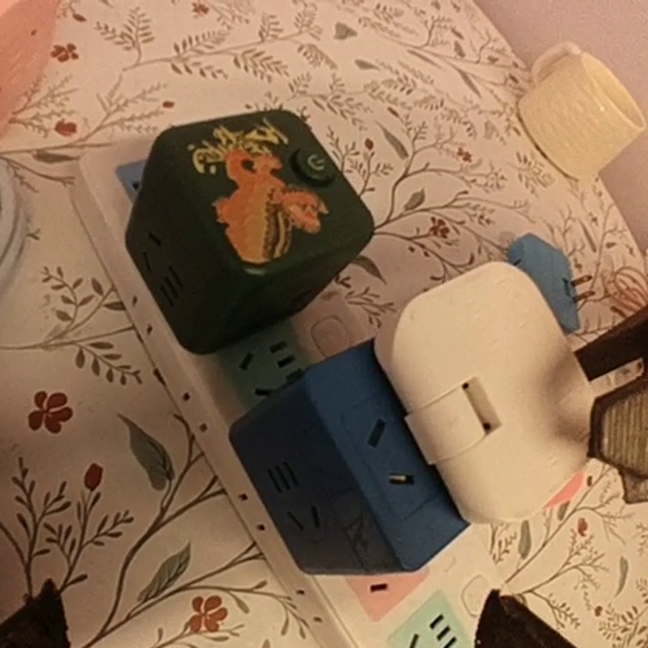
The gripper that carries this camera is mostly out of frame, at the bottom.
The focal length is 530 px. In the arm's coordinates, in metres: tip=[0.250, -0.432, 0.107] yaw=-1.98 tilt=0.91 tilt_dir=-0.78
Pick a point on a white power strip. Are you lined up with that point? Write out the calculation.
White power strip: at (395, 633)
Going straight down, the gripper lands at: (162, 598)
Gap right in the image ~ 0.080 m
Gap up in the image ~ -0.014 m
Image right, in the arm's axes = (cos(yaw), sin(yaw)) = (cos(-1.98), sin(-1.98)) = (-0.398, -0.917)
Image up, in the arm's axes = (-sin(yaw), cos(yaw)) = (0.917, -0.398)
Move = gap right * image right + gap up * image up = 0.080 * (-0.398, -0.917) + (-0.014) * (0.917, -0.398) = (-0.045, -0.068) m
Goal = tip + move = (0.250, -0.432) + (-0.045, -0.068) = (0.205, -0.500) m
Distance to move = sqrt((-0.045)**2 + (-0.068)**2) = 0.082 m
Lined up (within 0.02 m)? 0.082 >= 0.02, so no
